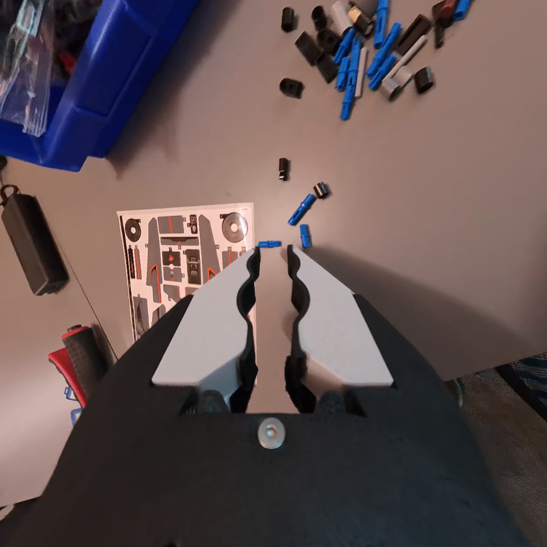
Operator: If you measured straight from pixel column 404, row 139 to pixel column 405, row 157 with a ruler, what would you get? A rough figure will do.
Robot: 1 cm.
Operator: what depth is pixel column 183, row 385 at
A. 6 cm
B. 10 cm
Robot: A.
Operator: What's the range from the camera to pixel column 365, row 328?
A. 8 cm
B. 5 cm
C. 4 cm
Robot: A.
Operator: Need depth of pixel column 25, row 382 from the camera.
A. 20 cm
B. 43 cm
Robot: B.
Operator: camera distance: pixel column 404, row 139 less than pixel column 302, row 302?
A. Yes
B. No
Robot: B.
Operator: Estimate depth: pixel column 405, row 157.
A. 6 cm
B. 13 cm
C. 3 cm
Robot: B.
